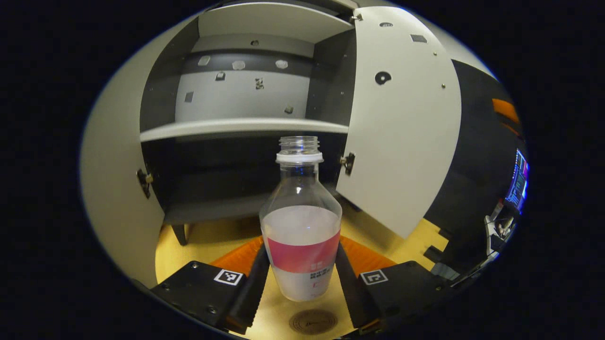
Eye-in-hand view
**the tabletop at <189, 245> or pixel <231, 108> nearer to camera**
That's the tabletop at <189, 245>.

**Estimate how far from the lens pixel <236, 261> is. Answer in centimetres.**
Close to 8.6cm.

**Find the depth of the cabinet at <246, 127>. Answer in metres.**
0.224m, roughly.

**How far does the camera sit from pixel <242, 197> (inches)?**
About 11.7in.

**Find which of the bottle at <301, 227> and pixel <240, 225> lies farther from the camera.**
pixel <240, 225>

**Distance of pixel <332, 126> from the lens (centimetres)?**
It's roughly 30.9cm from the lens.

